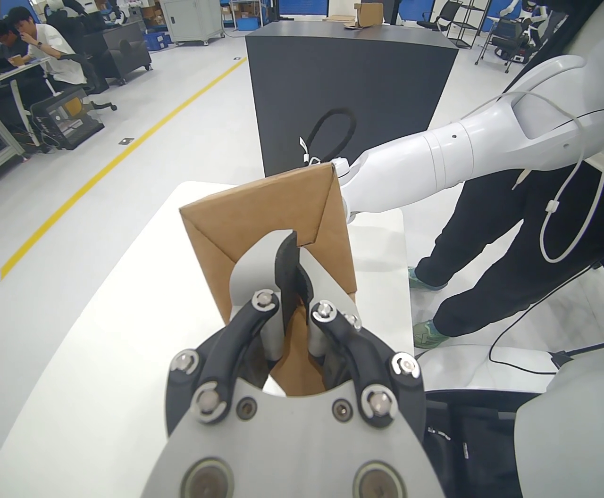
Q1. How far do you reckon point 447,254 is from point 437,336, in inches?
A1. Just about 14.2 in.

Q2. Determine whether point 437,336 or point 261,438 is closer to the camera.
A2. The nearer one is point 261,438.

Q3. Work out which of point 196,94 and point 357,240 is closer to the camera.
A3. Point 357,240, I think.

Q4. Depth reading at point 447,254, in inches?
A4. It's about 33.4 in away.

